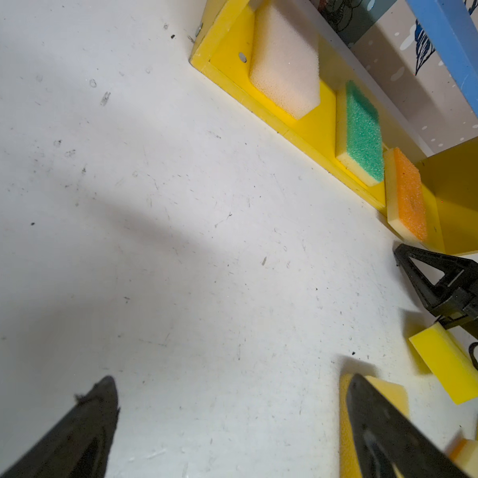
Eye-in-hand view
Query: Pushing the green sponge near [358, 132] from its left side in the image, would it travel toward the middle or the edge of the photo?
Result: the edge
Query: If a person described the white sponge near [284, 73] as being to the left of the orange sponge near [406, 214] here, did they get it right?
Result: yes
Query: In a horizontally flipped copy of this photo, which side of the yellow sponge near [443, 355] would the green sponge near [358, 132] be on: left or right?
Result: right
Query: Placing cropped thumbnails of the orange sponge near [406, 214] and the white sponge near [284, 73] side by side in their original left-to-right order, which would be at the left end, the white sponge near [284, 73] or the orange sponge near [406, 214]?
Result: the white sponge
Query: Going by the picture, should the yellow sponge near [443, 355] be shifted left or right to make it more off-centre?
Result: right
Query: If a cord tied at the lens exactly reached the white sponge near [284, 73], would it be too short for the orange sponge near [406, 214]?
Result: yes
